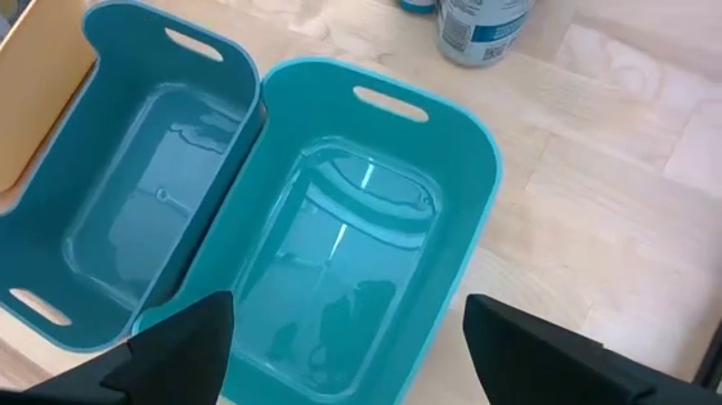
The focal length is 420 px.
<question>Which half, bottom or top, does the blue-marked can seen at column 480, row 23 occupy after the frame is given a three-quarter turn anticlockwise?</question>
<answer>Bottom</answer>
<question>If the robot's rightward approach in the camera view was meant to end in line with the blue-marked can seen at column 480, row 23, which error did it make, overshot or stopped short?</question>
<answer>Stopped short</answer>
